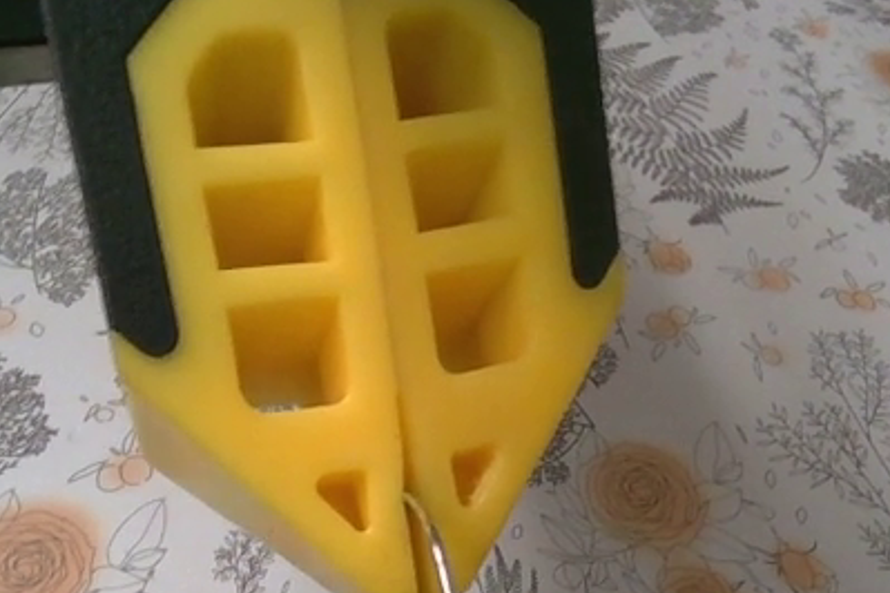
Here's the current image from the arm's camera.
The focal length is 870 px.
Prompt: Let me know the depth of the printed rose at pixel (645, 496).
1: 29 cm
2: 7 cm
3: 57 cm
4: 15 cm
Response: 1

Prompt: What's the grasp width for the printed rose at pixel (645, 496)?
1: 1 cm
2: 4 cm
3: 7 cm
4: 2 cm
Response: 2

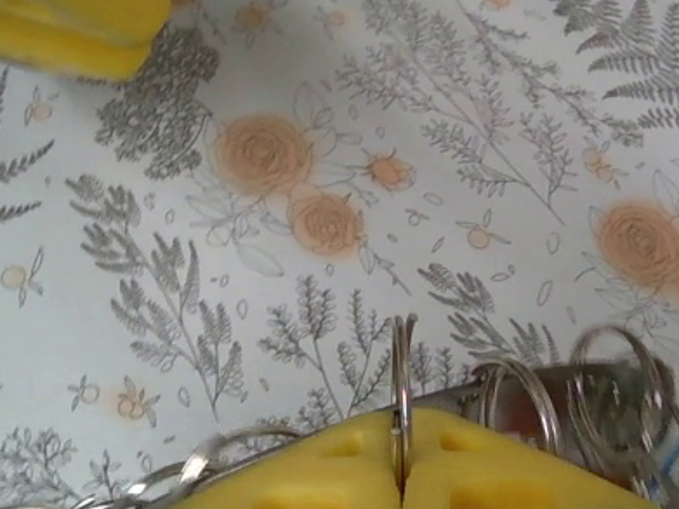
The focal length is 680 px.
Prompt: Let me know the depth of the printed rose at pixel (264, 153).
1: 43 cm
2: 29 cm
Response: 2

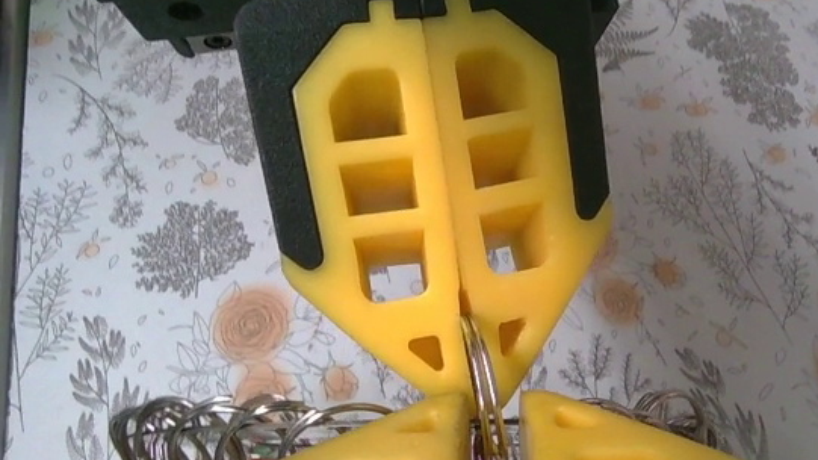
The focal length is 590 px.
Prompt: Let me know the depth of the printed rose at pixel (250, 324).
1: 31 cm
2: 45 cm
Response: 1

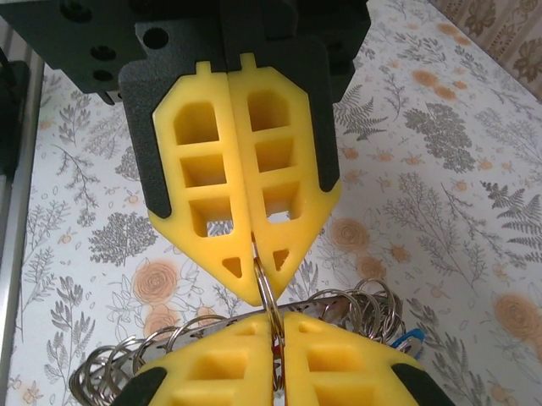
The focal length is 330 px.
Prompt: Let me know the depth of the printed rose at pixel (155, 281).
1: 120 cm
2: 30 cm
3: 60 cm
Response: 2

